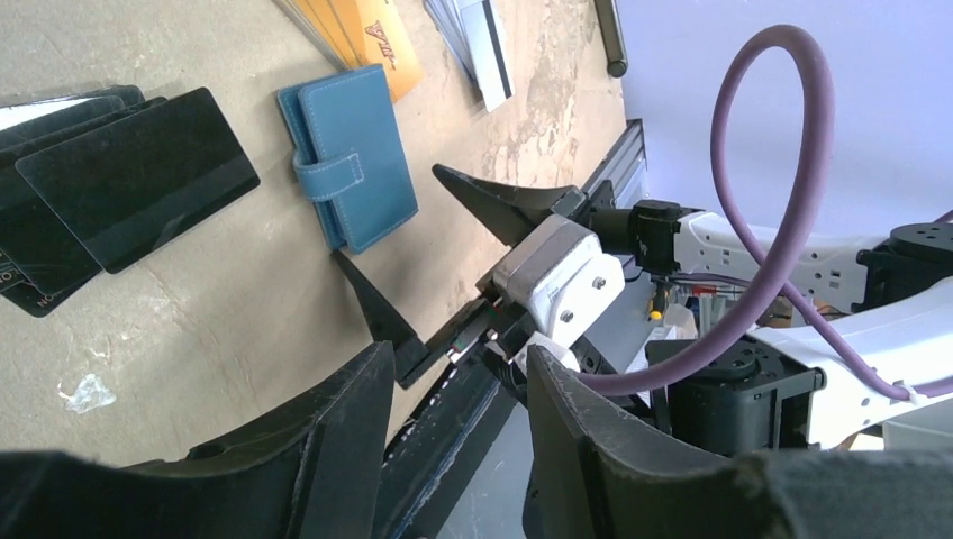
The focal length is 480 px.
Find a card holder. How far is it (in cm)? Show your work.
Position in the image: (348, 162)
Endpoints: (327, 77), (370, 245)
Size in the image = √((370 - 327)² + (245 - 77)²) = 173 px
Actual size ≈ 10.5 cm
Distance = focal length · actual size / size in the image = 480 · 10.5 / 173 = 29.1 cm
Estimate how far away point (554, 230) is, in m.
0.202
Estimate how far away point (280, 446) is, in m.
0.072
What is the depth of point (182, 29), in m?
0.235
